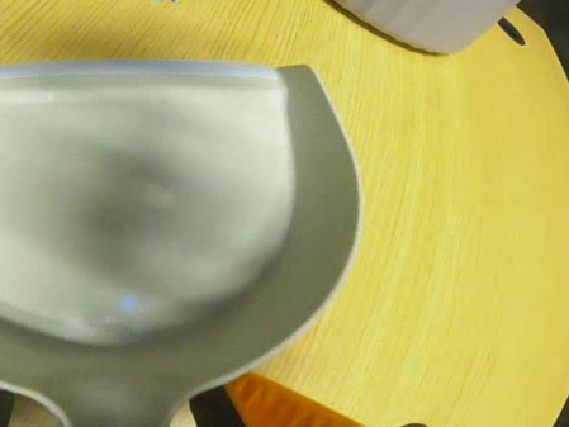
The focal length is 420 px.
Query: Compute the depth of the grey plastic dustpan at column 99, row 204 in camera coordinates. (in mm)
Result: About 155 mm
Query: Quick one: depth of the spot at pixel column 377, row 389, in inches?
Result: About 7.5 in
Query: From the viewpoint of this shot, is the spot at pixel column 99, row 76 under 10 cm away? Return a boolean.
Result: False
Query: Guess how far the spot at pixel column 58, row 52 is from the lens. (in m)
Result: About 0.179 m
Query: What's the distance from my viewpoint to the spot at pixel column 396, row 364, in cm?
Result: About 20.0 cm
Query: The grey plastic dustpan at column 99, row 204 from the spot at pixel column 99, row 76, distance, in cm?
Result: About 6.6 cm
